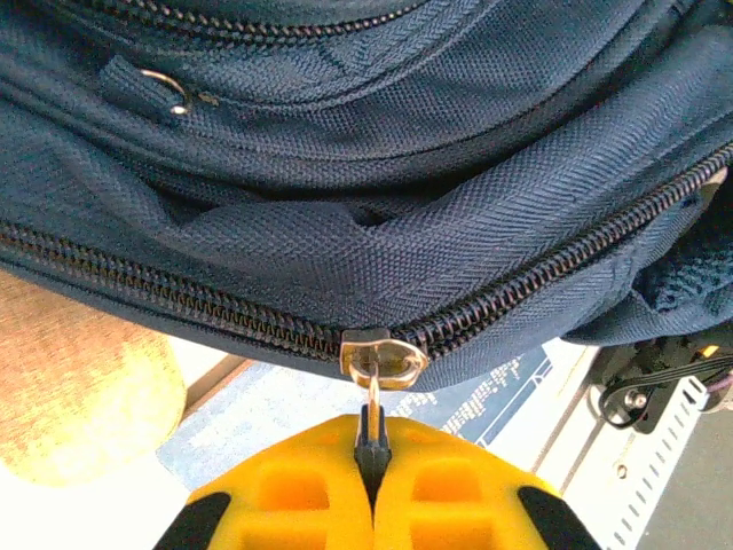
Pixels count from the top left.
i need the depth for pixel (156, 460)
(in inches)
7.4 in
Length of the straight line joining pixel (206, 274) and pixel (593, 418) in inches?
11.4 in
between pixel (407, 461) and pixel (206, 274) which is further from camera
pixel (206, 274)
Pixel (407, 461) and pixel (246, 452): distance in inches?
6.0 in
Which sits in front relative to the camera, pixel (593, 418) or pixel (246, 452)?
pixel (246, 452)
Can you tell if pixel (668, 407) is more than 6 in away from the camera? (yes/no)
yes
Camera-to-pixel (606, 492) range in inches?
11.9 in
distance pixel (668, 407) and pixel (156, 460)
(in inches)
13.7 in
